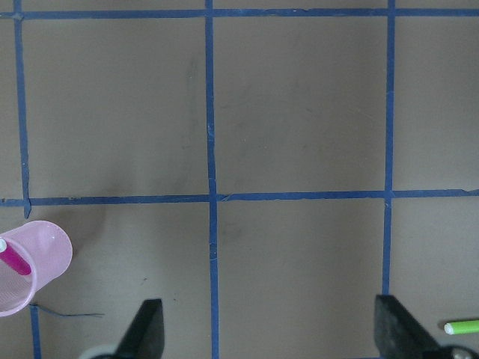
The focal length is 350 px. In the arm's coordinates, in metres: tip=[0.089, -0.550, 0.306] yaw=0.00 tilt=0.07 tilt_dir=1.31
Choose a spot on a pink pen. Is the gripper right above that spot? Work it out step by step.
Pink pen: pixel (9, 256)
Spot straight below the gripper: (247, 216)
Gap right in the image: about -0.260 m
Gap up in the image: about -0.026 m
Image right, in the arm's axes = (cos(yaw), sin(yaw)) = (cos(0.00), sin(0.00)) = (1.000, 0.000)
Image up, in the arm's axes = (-sin(yaw), cos(yaw)) = (0.000, 1.000)
Move = gap right * image right + gap up * image up = -0.260 * (1.000, 0.000) + (-0.026) * (0.000, 1.000) = (-0.260, -0.026) m
New position = tip + move = (0.089, -0.550) + (-0.260, -0.026) = (-0.171, -0.576) m
Length of the move = sqrt((-0.260)^2 + (-0.026)^2) = 0.261 m
Lined up (within 0.02 m)? 0.261 >= 0.02, so no
